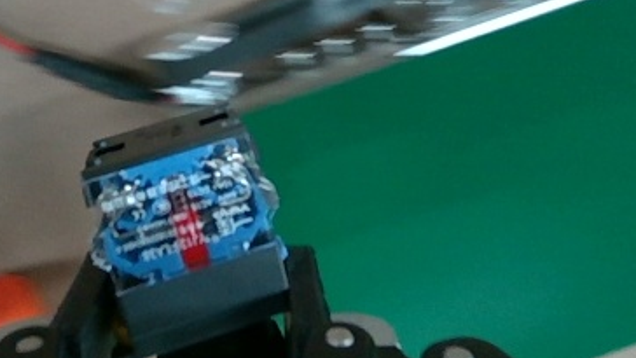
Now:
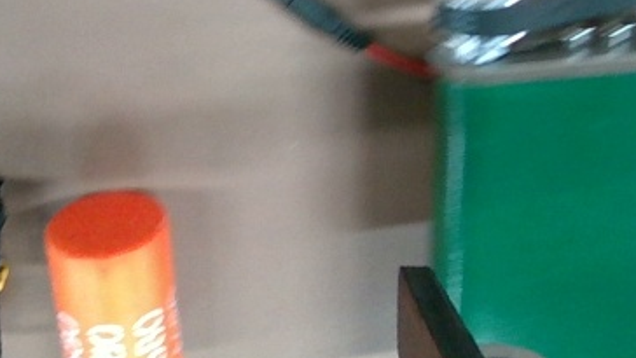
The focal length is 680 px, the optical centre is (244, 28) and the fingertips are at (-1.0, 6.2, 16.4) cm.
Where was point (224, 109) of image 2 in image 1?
[61, 182]
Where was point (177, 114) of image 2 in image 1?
[21, 196]
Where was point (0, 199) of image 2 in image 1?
out of view
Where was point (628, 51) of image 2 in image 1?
[349, 58]
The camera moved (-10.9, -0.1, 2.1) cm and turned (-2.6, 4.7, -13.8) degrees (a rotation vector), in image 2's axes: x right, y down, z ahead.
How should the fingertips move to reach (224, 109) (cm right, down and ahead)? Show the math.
Same point in image 1: (61, 182)
Lens distortion: small
Without the rotation = (61, 182) rotated by (2.6, -4.7, 13.8) degrees = (-27, 98)
Shift in x = -27 - 224 = -251 px
Pixels from centre = -27 - 244 = -271 px
Depth = (focal length · move right - pixels from centre · move ahead) / shift = (680 · (-10.9) - (-271) · 2.1) / (-251) = (-7412 - (-569.1)) / (-251) = -6842.9 / (-251) = 27.3 cm
Right of the camera = (x - centre x) · depth / focal length = (224 - 244) · 27.3 / 680 = -0.8 cm
Down from the camera = (y - centre y) · depth / focal length = (109 - 28) · 27.3 / 680 = 3.3 cm
Offset = (right, down, depth) - fingertips = (-0.8, 3.3, 27.3) - (-1.0, 6.2, 16.4) = (0.2, -2.9, 10.9) cm
Between the fingers? no
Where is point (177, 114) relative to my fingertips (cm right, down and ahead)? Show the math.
Same point in image 1: (21, 196)
Lens distortion: small
Without the rotation = (21, 196) rotated by (2.6, -4.7, 13.8) degrees = (-71, 103)
Shift in x = -71 - 177 = -248 px
Pixels from centre = -71 - 244 = -315 px
Depth = (focal length · move right - pixels from centre · move ahead) / shift = (680 · (-10.9) - (-315) · 2.1) / (-248) = (-7412 - (-661.5)) / (-248) = -6750.5 / (-248) = 27.2 cm
Right of the camera = (x - centre x) · depth / focal length = (177 - 244) · 27.2 / 680 = -2.7 cm
Down from the camera = (y - centre y) · depth / focal length = (114 - 28) · 27.2 / 680 = 3.4 cm
Offset = (right, down, depth) - fingertips = (-2.7, 3.4, 27.2) - (-1.0, 6.2, 16.4) = (-1.7, -2.8, 10.8) cm
Between the fingers? no
